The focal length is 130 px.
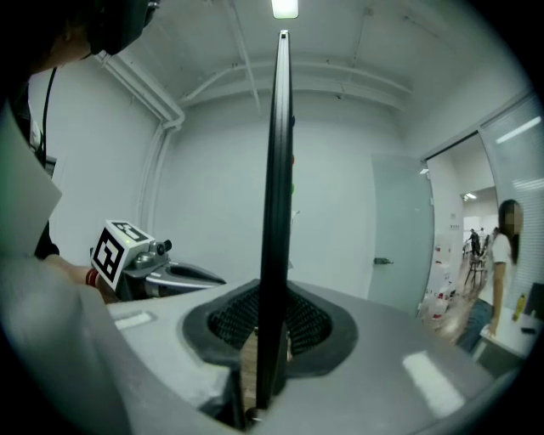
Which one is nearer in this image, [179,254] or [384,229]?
[384,229]

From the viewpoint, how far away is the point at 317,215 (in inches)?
54.11

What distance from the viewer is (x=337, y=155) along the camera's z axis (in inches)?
55.50

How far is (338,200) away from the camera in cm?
136.1

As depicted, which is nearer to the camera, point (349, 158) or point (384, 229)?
point (384, 229)

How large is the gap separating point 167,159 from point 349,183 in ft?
8.854

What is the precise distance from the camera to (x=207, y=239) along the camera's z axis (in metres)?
1.497

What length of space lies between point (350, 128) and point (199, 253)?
264.6 centimetres

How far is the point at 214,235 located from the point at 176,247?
678 mm

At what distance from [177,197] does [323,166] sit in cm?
202.8

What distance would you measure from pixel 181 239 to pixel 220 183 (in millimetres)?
937

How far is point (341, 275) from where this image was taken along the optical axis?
1277 mm

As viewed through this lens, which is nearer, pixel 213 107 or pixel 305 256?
pixel 305 256

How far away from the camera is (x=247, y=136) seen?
1.570 metres

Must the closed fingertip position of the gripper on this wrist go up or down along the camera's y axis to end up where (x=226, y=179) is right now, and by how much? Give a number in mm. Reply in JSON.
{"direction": "up", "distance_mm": 519}

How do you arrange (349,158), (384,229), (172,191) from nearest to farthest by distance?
1. (384,229)
2. (349,158)
3. (172,191)

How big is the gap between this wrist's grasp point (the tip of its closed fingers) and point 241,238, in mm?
1400

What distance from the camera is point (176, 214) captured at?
62.53 inches

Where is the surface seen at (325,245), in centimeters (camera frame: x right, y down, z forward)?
(58.4, 32.2, 133.2)

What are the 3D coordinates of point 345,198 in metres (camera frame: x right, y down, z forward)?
(0.835, -0.209, 1.353)

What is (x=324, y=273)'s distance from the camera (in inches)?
51.34

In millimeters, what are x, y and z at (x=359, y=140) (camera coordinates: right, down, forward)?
(1163, -1024, 1391)

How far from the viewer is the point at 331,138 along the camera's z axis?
1439mm

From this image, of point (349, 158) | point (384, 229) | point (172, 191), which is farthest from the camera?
point (172, 191)

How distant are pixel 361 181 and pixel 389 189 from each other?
1.339 ft

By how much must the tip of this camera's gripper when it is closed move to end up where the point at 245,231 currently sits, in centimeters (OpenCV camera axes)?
(-30.7, 11.9, 134.4)

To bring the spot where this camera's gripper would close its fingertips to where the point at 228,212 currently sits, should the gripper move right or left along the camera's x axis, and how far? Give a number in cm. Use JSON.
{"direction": "left", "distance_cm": 52.5}
